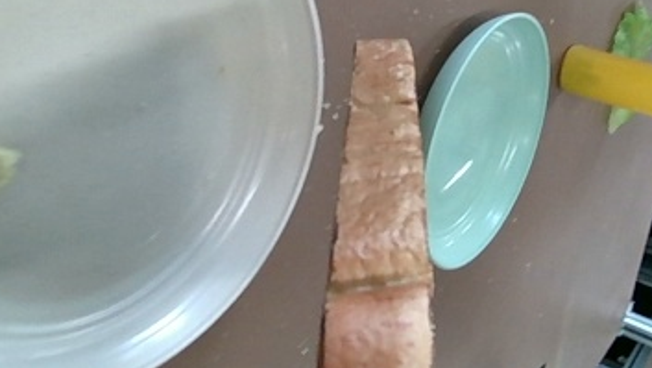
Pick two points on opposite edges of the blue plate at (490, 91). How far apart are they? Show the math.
Actual size ~ 18.9 cm
Edges: (453, 267), (501, 18)
Size in pixels = sqrt((501 - 453)**2 + (267 - 18)**2) = 254 px
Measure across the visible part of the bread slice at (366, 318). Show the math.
Actual size ~ 1.7 cm
Edges: (324, 318), (429, 318)
Size in pixels = 429 - 324 = 105 px
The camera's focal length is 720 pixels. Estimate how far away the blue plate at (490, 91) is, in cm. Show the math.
Depth = focal length * actual size / size in pixels = 720 * 18.9 / 254 = 53.6 cm
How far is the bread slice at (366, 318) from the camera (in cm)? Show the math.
Depth = focal length * actual size / size in pixels = 720 * 1.7 / 105 = 11.7 cm
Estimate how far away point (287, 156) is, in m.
0.351
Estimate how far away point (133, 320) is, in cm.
29.4
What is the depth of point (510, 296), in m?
0.788
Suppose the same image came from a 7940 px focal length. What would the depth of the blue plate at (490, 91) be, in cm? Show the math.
Depth = focal length * actual size / size in pixels = 7940 * 18.9 / 254 = 590.8 cm
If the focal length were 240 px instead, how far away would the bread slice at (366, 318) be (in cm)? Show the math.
Depth = focal length * actual size / size in pixels = 240 * 1.7 / 105 = 3.9 cm
